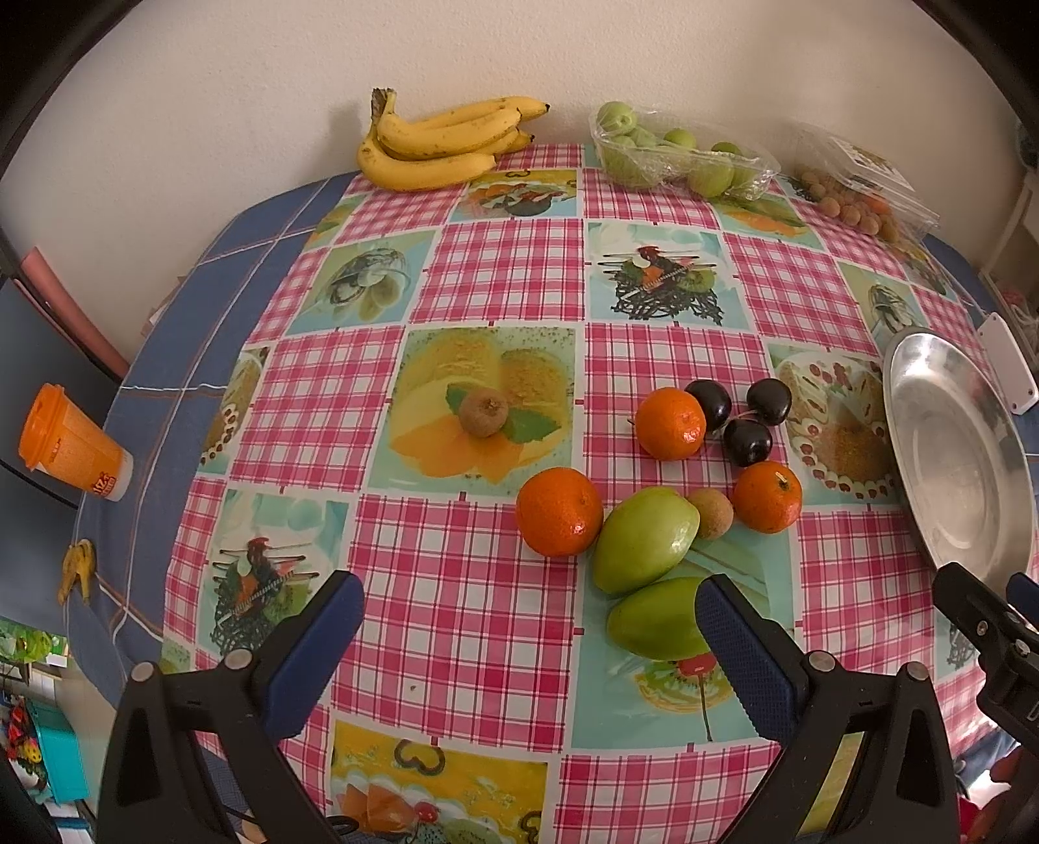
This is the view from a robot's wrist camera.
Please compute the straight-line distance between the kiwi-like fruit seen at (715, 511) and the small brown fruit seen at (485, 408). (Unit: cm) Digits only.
12.3
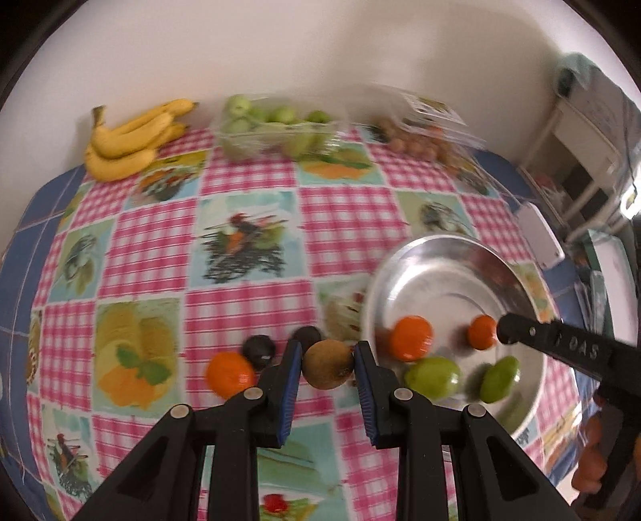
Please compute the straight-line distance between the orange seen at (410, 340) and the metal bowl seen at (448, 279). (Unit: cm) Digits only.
11.3
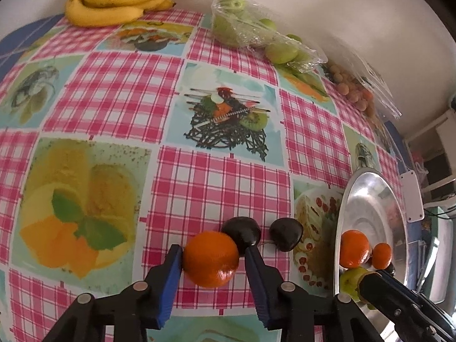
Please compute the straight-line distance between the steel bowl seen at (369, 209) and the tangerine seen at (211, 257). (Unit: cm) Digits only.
25.7
